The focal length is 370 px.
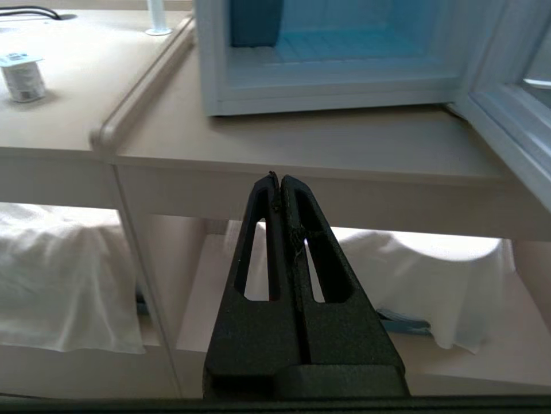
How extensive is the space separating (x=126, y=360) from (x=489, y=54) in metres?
0.887

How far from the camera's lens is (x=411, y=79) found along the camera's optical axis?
52.5 centimetres

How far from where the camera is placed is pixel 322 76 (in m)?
0.517

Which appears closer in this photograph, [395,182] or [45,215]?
[395,182]

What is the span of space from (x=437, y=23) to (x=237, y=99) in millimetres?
309

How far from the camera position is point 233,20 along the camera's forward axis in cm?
55.1

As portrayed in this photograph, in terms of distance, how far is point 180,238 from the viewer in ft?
2.563

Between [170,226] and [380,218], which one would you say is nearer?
[380,218]

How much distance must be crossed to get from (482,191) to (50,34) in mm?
912

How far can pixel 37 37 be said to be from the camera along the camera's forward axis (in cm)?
79.5

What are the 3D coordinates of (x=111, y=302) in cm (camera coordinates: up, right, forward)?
(-20.1, -34.9, 77.2)

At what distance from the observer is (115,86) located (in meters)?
0.599

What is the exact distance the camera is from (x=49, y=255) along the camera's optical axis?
2.492 ft

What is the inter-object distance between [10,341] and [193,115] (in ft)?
2.264

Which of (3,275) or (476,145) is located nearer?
(476,145)

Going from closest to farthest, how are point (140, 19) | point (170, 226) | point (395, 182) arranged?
point (395, 182) < point (170, 226) < point (140, 19)

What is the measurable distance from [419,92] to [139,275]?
1.718ft

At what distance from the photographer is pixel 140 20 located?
906 mm

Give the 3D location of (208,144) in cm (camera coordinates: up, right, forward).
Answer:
(8.0, -8.7, 47.6)

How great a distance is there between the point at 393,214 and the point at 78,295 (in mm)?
661

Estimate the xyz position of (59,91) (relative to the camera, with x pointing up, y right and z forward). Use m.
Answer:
(0.187, -0.349, 0.581)

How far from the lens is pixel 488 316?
2.604ft

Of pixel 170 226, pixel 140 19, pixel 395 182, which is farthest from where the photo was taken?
pixel 140 19
